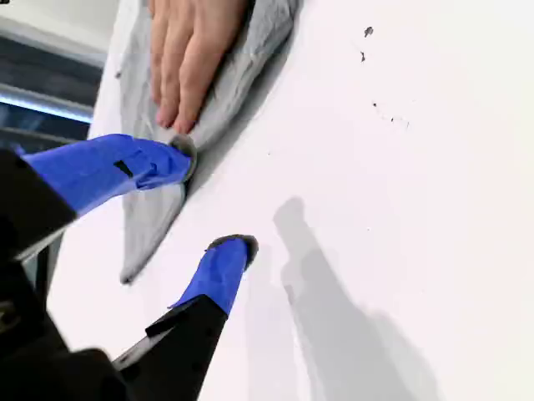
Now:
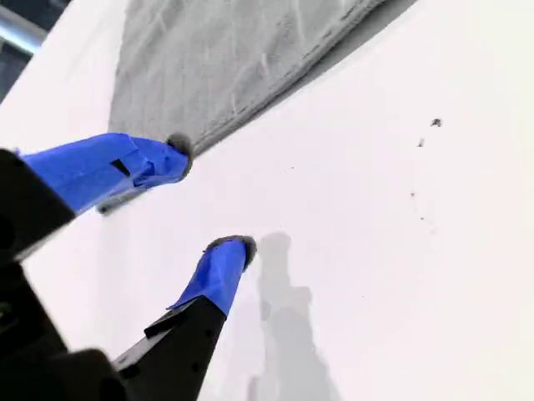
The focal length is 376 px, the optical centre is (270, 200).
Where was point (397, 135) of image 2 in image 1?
[349, 71]
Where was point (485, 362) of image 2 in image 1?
[521, 237]
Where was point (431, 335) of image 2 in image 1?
[454, 241]
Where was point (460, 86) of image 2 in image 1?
out of view
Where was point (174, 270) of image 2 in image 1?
hidden
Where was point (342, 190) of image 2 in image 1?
[320, 149]
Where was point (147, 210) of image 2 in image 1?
[171, 268]
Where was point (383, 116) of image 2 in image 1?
[331, 63]
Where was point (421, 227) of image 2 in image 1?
[401, 138]
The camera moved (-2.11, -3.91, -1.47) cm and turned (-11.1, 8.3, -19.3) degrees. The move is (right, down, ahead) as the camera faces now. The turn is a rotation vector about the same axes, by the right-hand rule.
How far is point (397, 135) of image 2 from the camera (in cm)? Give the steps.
In image 1: (349, 71)
Lens distortion: small
Corrected for the turn = (349, 71) rotated by (11.1, -8.3, 19.3) degrees = (351, 17)
Shift in y = 17 - 135 = -118 px
Pixels from centre = 17 - 200 = -183 px
Depth = (focal length * move down - pixels from centre * move ahead) / shift = (376 * (-3.91) - (-183) * (-1.47)) / (-118) = (-1470.16 - 269.01) / (-118) = -1739.17 / (-118) = 14.7 cm
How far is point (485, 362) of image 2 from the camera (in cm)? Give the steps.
In image 1: (521, 237)
Lens distortion: small
Corrected for the turn = (521, 237) rotated by (11.1, -8.3, 19.3) degrees = (434, 230)
Shift in y = 230 - 362 = -132 px
Pixels from centre = 230 - 200 = 30 px
Depth = (focal length * move down - pixels from centre * move ahead) / shift = (376 * (-3.91) - 30 * (-1.47)) / (-132) = (-1470.16 - (-44.1)) / (-132) = -1426.06 / (-132) = 10.8 cm
